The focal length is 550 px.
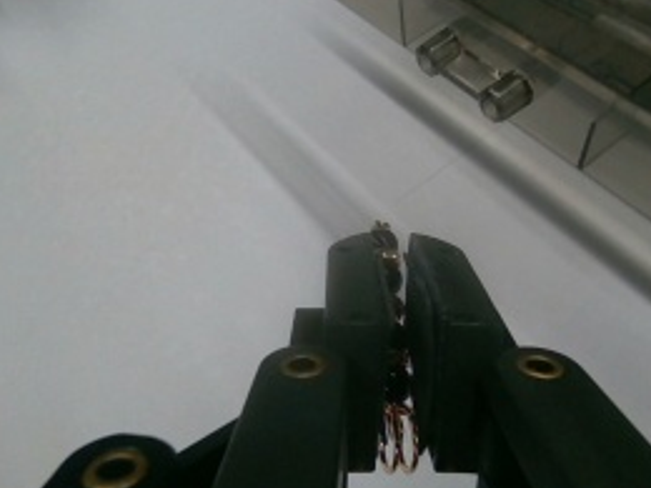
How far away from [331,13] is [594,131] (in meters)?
0.155

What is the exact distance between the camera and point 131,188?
0.249 meters

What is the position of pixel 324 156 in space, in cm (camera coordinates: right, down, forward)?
(0.0, -3.9, 24.5)

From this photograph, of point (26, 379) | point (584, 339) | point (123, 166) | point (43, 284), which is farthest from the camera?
point (123, 166)

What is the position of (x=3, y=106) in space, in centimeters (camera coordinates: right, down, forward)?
(-16.9, -7.2, 29.4)

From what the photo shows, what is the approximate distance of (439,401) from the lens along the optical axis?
77mm

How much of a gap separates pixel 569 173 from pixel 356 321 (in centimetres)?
17.5

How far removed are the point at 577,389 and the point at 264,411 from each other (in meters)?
0.039

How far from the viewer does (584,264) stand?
0.646ft

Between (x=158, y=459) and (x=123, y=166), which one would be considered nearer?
(x=158, y=459)

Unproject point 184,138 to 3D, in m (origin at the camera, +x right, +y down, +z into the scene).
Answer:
(-0.067, -0.050, 0.263)

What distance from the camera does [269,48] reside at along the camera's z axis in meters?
0.294

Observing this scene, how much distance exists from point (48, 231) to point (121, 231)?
0.034 metres

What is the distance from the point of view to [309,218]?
0.227 metres

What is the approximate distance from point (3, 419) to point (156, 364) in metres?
0.056

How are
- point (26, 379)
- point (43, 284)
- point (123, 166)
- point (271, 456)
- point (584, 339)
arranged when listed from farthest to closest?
point (123, 166) > point (43, 284) > point (26, 379) > point (584, 339) > point (271, 456)

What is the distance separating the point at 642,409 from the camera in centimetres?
16.6

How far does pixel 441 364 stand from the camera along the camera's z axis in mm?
76

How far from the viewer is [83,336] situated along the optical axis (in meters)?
0.209

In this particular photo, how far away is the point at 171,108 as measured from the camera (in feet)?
0.908

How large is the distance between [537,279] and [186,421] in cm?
13.4

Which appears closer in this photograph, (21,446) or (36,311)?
(21,446)

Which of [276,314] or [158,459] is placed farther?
[276,314]
